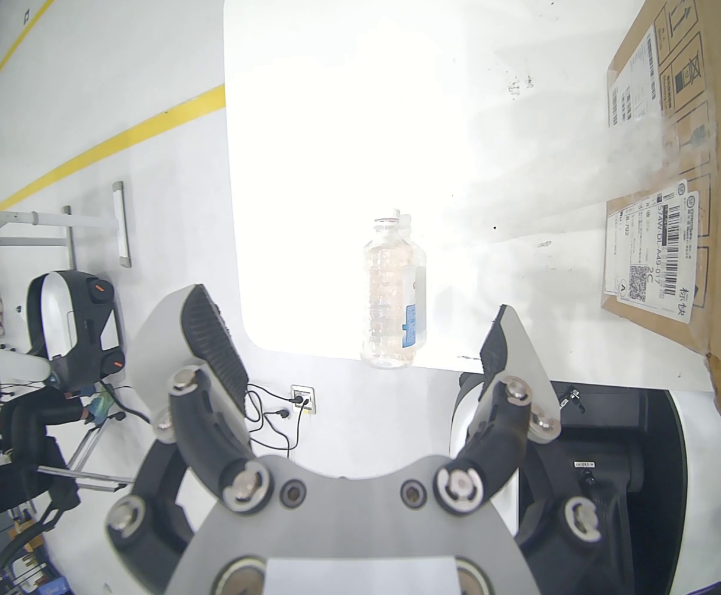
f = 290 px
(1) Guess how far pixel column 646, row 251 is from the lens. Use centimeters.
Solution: 18.8 cm
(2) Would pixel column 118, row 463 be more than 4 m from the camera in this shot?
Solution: no
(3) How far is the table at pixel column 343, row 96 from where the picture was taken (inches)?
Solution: 14.2 in
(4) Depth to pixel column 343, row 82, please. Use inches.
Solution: 14.2 in
